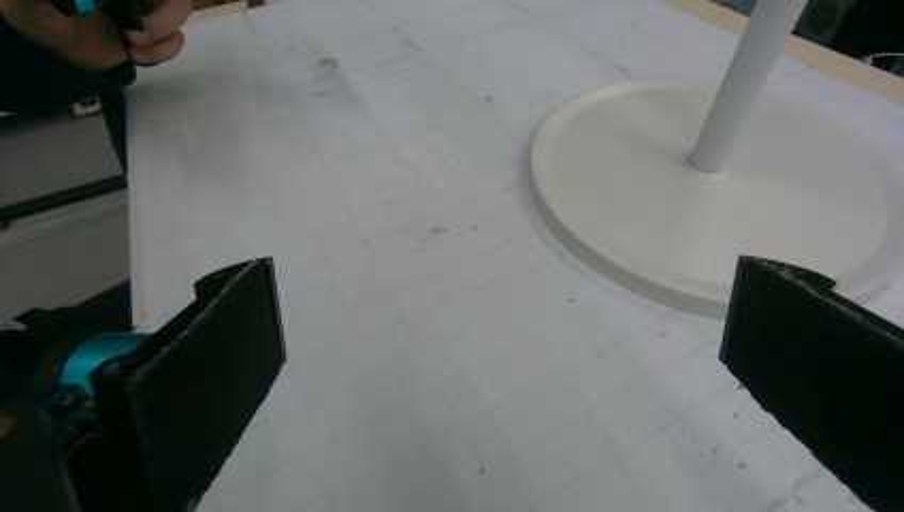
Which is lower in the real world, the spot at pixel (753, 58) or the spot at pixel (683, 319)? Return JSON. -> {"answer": "spot at pixel (683, 319)"}
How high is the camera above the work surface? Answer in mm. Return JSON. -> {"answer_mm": 182}
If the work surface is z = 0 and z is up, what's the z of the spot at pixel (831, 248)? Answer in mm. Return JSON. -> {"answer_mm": 16}
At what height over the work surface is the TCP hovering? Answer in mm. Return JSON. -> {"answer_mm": 94}
